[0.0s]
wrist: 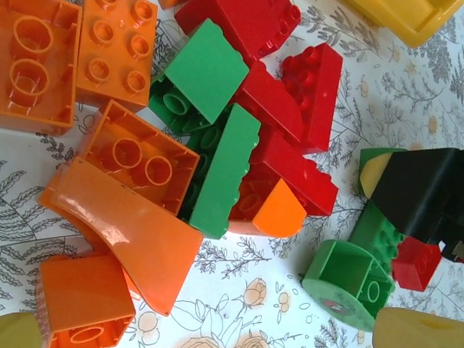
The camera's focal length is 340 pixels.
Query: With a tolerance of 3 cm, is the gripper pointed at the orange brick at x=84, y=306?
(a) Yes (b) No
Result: (b)
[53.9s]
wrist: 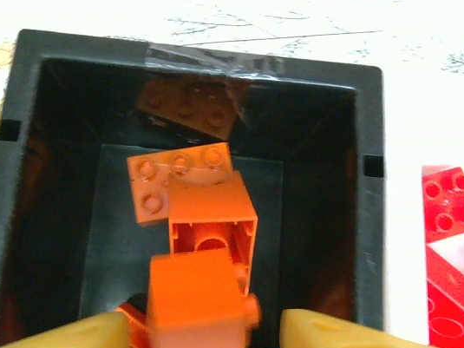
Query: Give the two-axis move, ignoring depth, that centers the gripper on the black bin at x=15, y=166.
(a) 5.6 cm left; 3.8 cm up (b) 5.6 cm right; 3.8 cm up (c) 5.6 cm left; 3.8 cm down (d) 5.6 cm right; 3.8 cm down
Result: (a)
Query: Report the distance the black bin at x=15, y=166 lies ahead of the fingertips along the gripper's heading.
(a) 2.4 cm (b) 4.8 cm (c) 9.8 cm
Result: (a)
